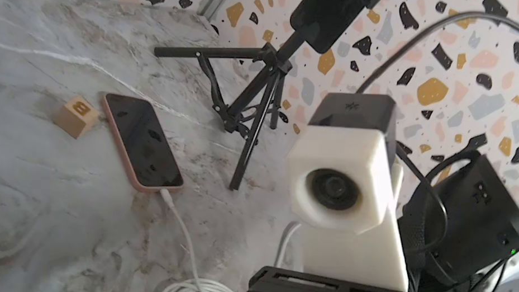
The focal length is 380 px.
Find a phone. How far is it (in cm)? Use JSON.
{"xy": [144, 148], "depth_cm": 51.1}
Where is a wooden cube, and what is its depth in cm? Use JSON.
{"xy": [77, 115], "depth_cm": 43.4}
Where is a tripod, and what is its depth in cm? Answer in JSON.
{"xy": [241, 115], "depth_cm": 70.3}
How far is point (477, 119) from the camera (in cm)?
84.0
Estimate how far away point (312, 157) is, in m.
0.126
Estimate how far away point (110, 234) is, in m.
0.419
